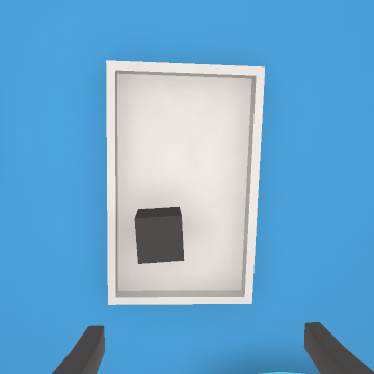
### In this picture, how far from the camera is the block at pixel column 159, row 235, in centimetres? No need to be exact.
27 centimetres

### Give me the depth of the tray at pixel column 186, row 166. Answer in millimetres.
297 millimetres

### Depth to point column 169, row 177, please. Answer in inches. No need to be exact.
12 inches

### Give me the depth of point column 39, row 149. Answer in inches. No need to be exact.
11 inches

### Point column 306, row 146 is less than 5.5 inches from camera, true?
no

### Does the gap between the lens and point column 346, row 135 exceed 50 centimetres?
no

